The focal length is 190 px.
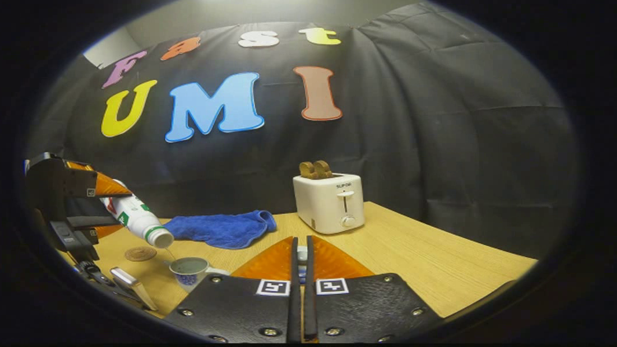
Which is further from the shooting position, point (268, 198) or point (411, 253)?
point (268, 198)

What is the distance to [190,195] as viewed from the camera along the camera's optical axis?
0.576m

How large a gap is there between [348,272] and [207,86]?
721mm

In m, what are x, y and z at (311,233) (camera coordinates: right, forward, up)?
(0.011, 0.449, -0.165)

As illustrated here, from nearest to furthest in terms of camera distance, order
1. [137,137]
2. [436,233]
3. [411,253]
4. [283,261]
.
[283,261], [411,253], [436,233], [137,137]

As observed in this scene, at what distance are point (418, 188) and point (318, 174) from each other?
358 mm

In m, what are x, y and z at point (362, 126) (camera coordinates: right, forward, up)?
(0.199, 0.652, 0.192)

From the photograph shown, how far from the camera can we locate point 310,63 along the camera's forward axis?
610 millimetres

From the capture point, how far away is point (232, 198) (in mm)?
607

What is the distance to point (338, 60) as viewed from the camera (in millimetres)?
630

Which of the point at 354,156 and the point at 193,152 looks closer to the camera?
the point at 193,152

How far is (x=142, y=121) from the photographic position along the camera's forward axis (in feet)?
1.632

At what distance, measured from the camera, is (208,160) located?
56.9 cm

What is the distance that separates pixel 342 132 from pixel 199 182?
530 mm

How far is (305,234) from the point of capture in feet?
1.452

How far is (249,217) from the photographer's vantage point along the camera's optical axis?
0.551m

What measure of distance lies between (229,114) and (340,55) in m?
0.511

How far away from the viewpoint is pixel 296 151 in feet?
2.051

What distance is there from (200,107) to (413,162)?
738mm

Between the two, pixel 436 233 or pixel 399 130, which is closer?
pixel 436 233

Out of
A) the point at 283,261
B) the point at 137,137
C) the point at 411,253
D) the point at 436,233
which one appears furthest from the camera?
the point at 137,137

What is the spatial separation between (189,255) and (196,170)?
1.158 feet

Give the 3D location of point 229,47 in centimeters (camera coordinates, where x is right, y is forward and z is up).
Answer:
(-28.9, 55.9, 58.4)
